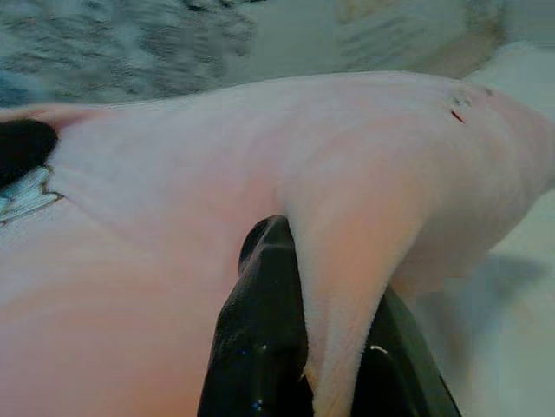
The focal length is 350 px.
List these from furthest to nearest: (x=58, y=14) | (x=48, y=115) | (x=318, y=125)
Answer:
(x=58, y=14) > (x=48, y=115) > (x=318, y=125)

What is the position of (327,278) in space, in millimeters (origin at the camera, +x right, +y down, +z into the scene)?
(9, 13, 62)

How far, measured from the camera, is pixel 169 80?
16.19 inches

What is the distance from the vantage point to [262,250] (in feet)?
0.224

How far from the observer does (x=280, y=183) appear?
0.102 m

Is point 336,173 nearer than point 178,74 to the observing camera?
Yes

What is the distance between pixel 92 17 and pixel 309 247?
0.394 m

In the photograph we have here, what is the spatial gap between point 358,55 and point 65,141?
0.540m

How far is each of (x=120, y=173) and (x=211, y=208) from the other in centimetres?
6.4

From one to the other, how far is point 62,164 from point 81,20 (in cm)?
24.5

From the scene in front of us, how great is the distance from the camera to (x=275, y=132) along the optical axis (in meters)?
0.127

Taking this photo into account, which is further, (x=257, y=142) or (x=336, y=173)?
(x=257, y=142)

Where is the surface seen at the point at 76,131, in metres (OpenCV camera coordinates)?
(-0.108, -0.039, 0.191)

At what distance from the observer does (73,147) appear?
185 mm

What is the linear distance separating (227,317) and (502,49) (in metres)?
1.175

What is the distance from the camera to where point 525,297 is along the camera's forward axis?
30.3 centimetres

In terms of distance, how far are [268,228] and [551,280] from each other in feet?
1.163

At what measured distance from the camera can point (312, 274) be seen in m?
0.063

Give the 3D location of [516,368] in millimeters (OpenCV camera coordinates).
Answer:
(175, 120, 253)

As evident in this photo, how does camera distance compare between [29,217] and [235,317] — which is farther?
[29,217]

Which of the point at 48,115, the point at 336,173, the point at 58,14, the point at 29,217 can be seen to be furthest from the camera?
the point at 58,14

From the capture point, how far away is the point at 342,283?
6.1 centimetres

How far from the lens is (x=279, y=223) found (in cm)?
7.3
